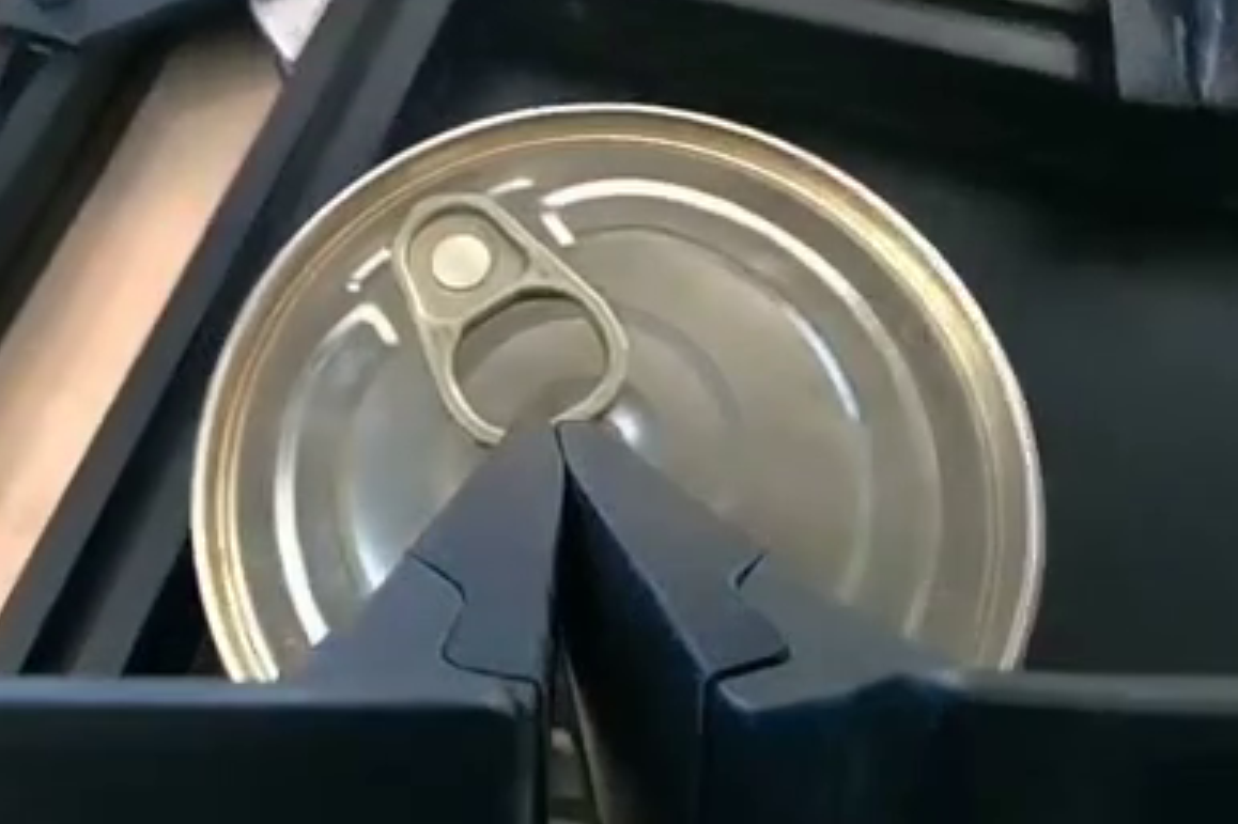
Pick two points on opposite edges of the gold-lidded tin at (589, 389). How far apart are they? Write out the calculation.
True span ≈ 8.7 cm
Edge pixels: (210, 396), (1015, 382)
Span in the image = √((1015 − 210)² + (396 − 382)²) = 805 px
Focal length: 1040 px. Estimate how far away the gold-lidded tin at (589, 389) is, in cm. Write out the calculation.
Distance from the camera = focal length × true span ÷ span in the image = 1040 × 8.7 ÷ 805 = 11.2 cm
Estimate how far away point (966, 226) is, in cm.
14.8
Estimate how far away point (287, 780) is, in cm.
3.4
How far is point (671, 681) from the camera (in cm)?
6.6
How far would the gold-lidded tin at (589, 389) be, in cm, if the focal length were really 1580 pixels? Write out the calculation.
Distance from the camera = focal length × true span ÷ span in the image = 1580 × 8.7 ÷ 805 = 17.1 cm
